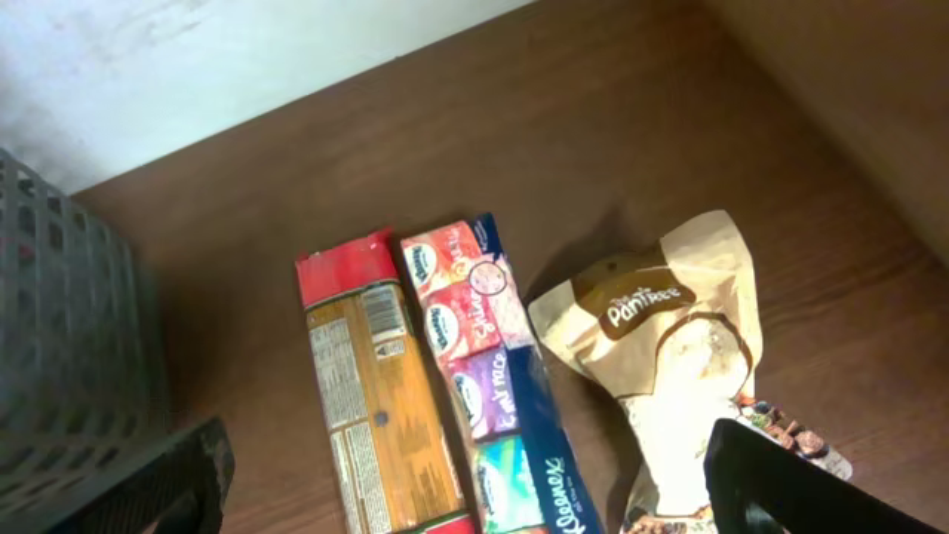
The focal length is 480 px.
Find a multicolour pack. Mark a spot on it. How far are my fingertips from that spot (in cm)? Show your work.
Where the fingertips would meet: pixel (469, 442), depth ≈ 9.5 cm
Multicolour pack: pixel (528, 484), depth ≈ 28.2 cm
Forward = object depth - fingertip depth = 28.2 - 9.5 = 18.7 cm
Right of the fingertips ≈ 3.5 cm
Down from the fingertips ≈ 9.4 cm
Distance = sqrt(forward^2 + right^2 + down^2) = sqrt(18.7^2 + 3.5^2 + 9.4^2) = 21.2 cm
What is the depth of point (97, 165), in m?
0.517
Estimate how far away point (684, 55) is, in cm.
47.4
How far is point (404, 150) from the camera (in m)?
0.482
